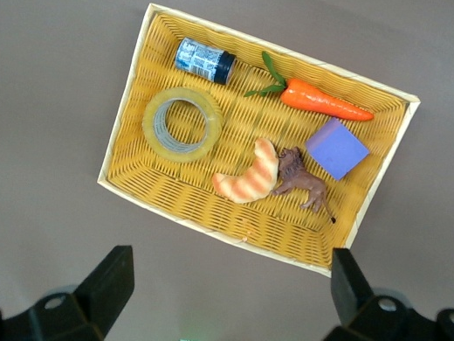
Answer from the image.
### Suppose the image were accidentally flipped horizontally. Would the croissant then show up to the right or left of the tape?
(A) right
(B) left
(B) left

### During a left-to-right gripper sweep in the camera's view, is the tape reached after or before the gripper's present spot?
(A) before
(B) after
(A) before

